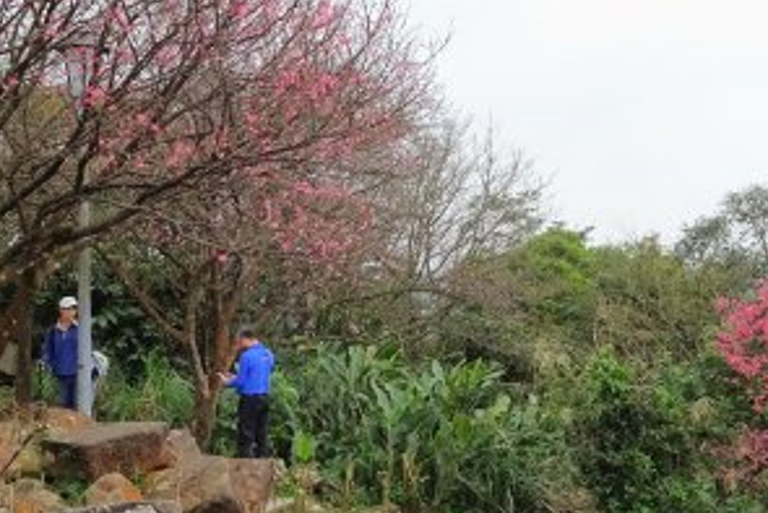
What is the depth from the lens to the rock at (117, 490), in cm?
595.7
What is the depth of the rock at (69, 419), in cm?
787.1
